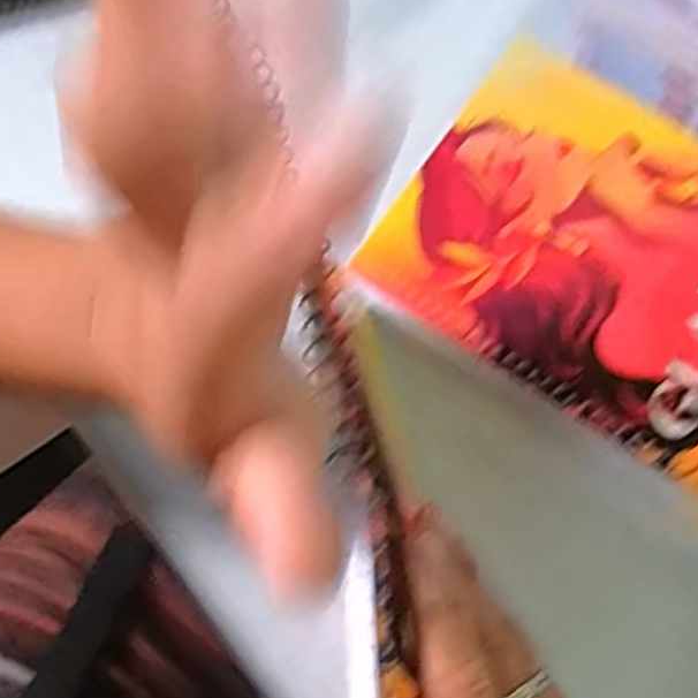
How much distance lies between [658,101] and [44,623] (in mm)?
403

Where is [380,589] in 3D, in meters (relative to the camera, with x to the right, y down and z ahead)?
(0.008, 0.061, 0.206)

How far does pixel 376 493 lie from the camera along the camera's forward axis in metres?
0.214

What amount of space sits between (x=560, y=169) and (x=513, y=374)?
3.99 inches

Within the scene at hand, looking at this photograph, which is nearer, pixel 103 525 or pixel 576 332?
pixel 576 332

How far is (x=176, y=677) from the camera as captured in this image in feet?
1.436

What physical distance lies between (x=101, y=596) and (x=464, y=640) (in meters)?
0.302

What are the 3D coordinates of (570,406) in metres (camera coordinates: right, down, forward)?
(0.094, 0.026, 0.358)

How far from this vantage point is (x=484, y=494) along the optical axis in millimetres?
348

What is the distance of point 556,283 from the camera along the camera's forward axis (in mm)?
380

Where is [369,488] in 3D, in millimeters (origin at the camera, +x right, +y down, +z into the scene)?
(5, 36, 213)

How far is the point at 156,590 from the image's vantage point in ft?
1.525

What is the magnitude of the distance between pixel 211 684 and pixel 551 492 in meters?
0.226

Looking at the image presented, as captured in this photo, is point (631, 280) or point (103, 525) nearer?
point (631, 280)

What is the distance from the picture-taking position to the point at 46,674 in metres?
0.408

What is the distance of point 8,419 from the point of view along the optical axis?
1.965 feet

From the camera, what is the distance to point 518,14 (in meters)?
0.444

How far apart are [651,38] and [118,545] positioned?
37.5cm

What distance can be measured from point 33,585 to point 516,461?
0.943ft

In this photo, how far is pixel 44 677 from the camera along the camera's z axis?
40.6 centimetres
